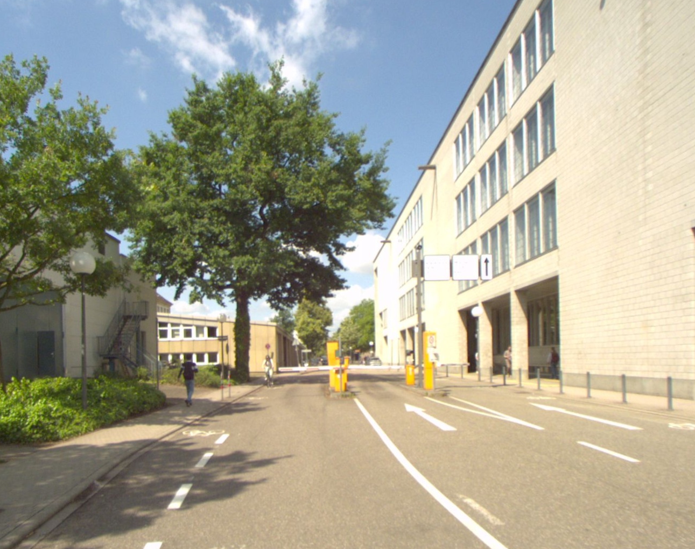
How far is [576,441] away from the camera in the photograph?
9.20 meters

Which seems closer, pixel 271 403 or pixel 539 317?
pixel 271 403

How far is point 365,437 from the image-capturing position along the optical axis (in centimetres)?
976

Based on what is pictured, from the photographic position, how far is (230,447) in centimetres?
859

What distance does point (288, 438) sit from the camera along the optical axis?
946cm

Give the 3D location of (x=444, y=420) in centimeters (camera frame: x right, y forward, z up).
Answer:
(232, 1195, -358)

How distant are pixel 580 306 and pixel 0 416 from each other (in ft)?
66.1

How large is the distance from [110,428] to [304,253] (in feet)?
76.5

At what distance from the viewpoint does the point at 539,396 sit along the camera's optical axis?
1855 cm

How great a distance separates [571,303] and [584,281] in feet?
4.18

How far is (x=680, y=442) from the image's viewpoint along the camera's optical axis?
30.2 feet

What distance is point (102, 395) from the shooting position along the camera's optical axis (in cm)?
1141

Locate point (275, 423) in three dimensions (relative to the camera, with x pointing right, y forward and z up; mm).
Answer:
(-1825, 11685, -3704)

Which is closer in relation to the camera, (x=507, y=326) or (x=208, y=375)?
(x=208, y=375)

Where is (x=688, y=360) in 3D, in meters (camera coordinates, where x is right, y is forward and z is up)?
(9.41, 14.88, -2.56)

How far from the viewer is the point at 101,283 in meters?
12.7

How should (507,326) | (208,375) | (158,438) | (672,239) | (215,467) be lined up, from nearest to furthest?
(215,467) < (158,438) < (672,239) < (208,375) < (507,326)

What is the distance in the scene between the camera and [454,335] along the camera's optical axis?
39158 mm

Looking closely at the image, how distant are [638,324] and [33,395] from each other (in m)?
18.5

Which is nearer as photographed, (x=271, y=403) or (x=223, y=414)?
(x=223, y=414)

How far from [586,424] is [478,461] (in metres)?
5.26

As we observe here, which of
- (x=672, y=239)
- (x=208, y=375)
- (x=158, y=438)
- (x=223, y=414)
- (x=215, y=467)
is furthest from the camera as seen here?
(x=208, y=375)

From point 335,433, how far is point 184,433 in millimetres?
3453
